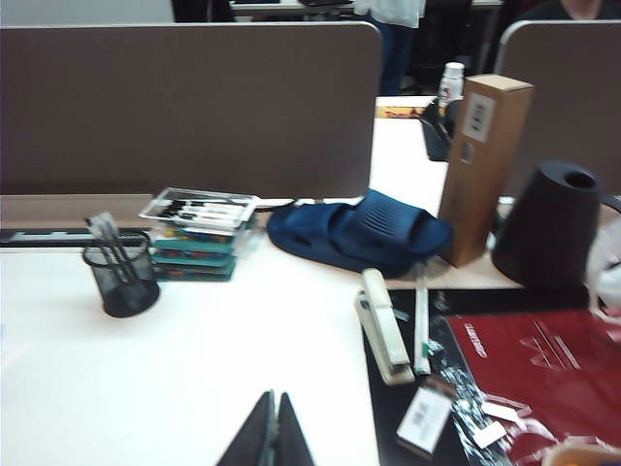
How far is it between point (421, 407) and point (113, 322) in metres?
0.43

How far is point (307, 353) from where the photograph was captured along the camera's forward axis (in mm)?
581

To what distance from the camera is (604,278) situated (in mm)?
599

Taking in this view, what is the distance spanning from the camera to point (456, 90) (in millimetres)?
1305

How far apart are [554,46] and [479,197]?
28.1 cm

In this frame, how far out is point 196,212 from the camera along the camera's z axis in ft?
2.45

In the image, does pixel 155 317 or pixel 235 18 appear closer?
pixel 155 317

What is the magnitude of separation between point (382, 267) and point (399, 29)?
2.22m

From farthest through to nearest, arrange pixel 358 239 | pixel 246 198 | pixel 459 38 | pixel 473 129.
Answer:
pixel 459 38 > pixel 246 198 > pixel 358 239 > pixel 473 129

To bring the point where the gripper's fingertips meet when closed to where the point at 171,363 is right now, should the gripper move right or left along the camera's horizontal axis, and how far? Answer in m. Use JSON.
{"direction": "left", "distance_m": 0.178}

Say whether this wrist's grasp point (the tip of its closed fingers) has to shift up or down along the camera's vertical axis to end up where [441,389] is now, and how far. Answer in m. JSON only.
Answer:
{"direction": "down", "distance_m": 0.146}

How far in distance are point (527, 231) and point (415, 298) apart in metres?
0.19

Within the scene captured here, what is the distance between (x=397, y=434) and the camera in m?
0.48

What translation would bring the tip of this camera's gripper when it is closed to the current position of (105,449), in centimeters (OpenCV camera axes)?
(-21.7, 19.6, 37.9)

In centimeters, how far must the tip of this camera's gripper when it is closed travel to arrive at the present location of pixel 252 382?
47.7

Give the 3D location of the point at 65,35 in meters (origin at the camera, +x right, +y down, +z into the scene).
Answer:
(-0.400, -0.313, 0.706)

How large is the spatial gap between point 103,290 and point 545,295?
2.119 feet

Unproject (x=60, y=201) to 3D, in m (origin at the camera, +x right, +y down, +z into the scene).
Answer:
(-0.485, -0.057, 0.843)

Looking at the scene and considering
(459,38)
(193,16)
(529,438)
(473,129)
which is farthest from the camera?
(459,38)

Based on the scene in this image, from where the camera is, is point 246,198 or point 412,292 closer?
point 412,292

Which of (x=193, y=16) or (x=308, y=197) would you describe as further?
(x=193, y=16)

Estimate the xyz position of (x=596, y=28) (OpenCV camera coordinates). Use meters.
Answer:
(0.436, -0.316, 0.686)

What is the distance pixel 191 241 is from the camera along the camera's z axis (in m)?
0.72

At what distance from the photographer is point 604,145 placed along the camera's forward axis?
777 mm

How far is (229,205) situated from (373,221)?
255 mm

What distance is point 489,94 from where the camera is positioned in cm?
58.1

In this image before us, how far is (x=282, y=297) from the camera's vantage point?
673 millimetres
